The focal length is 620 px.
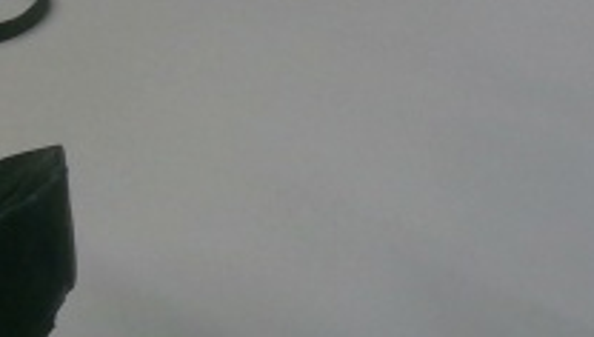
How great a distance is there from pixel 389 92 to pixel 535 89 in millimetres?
57

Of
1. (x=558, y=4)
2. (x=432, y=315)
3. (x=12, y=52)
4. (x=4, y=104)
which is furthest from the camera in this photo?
(x=558, y=4)

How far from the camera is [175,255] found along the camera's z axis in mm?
184

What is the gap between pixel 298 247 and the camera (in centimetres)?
18.6

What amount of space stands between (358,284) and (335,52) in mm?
111

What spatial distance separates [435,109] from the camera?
23.0 centimetres

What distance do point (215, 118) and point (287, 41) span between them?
0.055m

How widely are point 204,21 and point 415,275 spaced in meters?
0.151

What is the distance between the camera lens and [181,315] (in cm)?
17.0

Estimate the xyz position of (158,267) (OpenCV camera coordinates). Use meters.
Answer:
(-0.040, 0.028, 0.181)

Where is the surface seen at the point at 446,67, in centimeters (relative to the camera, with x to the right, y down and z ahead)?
(6.1, -4.1, 24.9)

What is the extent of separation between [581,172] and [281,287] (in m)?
0.110

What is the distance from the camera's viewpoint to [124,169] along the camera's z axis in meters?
0.207

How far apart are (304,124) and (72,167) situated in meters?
0.080

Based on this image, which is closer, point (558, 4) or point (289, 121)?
point (289, 121)

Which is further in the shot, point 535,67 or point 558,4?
point 558,4

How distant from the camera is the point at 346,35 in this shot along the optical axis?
0.864ft

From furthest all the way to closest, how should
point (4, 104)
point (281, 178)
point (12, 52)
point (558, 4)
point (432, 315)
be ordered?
point (558, 4) → point (12, 52) → point (4, 104) → point (281, 178) → point (432, 315)

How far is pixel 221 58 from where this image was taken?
9.89 inches

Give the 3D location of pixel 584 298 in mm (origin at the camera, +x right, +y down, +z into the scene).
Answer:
(80, 36, 174)

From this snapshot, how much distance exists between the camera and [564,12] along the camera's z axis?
27.9 cm

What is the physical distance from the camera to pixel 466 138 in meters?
0.219

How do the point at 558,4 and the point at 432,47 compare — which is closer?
the point at 432,47
